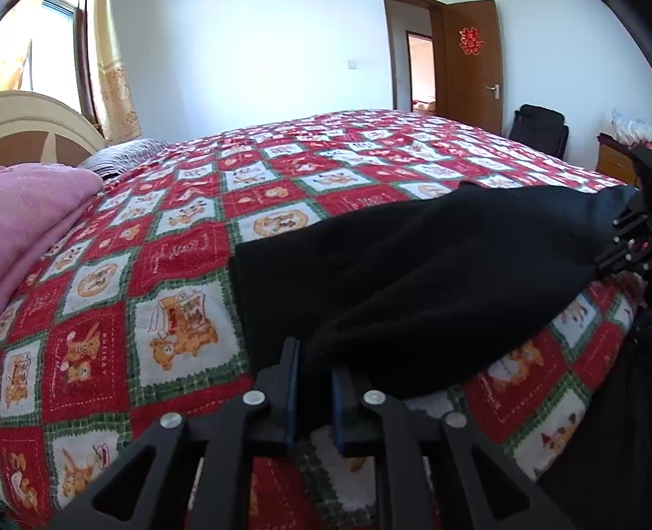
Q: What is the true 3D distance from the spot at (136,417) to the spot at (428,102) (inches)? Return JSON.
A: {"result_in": 201}
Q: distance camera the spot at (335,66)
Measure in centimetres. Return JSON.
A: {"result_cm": 201}
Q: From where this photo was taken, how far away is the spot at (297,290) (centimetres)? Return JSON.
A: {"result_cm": 15}
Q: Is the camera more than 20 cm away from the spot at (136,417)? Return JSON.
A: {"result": false}
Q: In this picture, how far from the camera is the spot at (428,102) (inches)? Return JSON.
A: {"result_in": 150}
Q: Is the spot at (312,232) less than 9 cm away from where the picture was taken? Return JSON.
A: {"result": false}
